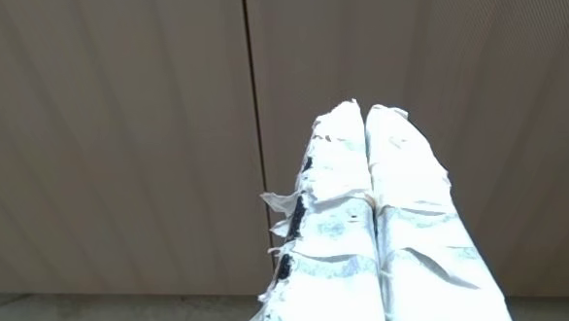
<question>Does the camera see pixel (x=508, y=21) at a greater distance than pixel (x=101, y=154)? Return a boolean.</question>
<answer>false</answer>
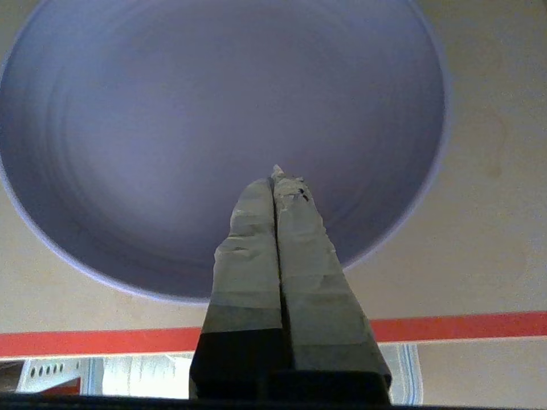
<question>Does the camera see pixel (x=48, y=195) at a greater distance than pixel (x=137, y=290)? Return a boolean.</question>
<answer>true</answer>
